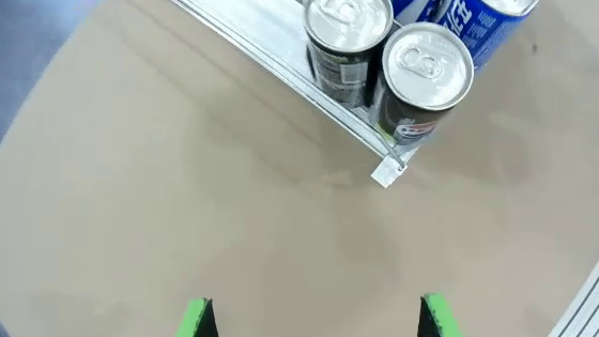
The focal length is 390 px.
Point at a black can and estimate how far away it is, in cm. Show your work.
Location: (427, 65)
Opposite edges: (383, 54), (450, 110)
Apparent size = √((450 - 383)² + (110 - 54)²) = 87 px
Actual size ≈ 4.8 cm
Distance = focal length × actual size / apparent size = 390 × 4.8 / 87 = 21.5 cm
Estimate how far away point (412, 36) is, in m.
0.204
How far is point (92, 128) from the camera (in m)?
0.344
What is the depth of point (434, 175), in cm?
32.3
